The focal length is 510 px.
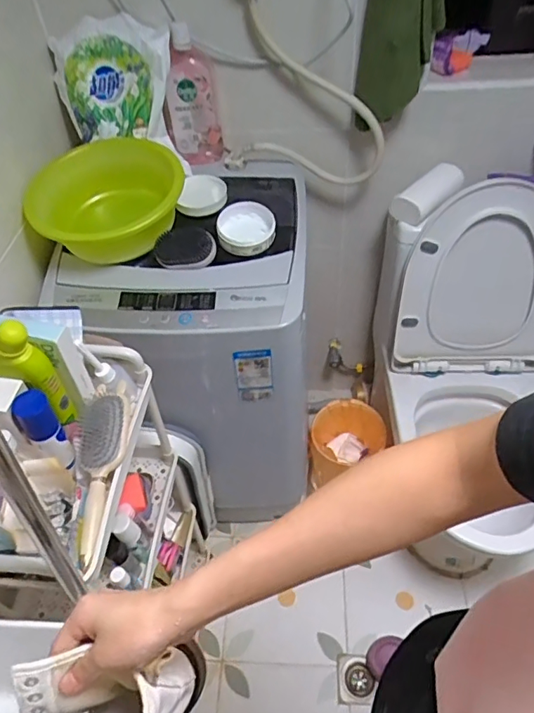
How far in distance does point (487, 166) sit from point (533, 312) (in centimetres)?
38.6

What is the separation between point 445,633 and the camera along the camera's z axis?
0.544 meters

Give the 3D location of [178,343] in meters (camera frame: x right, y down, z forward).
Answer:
(-0.145, -0.021, 0.842)

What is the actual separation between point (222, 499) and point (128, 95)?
0.907m

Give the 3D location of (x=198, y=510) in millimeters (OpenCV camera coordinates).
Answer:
(-159, 358, 1192)

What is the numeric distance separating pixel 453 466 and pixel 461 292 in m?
0.866

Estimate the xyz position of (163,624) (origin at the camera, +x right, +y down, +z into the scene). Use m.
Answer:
(-0.072, 0.184, 0.354)

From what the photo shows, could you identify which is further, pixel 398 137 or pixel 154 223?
pixel 398 137

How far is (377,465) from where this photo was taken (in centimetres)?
36.3

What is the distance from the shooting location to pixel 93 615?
0.369 meters

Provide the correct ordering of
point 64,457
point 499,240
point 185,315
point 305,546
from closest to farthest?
point 305,546
point 64,457
point 185,315
point 499,240

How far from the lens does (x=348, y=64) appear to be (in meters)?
1.019

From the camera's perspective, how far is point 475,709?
1.294 feet

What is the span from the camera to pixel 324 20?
0.853 m

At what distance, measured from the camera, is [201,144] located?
1018 mm

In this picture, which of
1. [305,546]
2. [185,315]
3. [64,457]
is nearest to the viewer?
[305,546]

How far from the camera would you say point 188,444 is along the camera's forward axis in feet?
3.380

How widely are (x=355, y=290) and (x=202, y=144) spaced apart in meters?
0.581

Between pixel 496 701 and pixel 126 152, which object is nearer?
pixel 496 701

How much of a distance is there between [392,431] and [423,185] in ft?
1.971

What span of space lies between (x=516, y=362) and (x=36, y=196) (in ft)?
3.556

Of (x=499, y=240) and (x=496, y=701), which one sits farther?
(x=499, y=240)

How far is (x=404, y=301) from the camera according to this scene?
3.691 feet
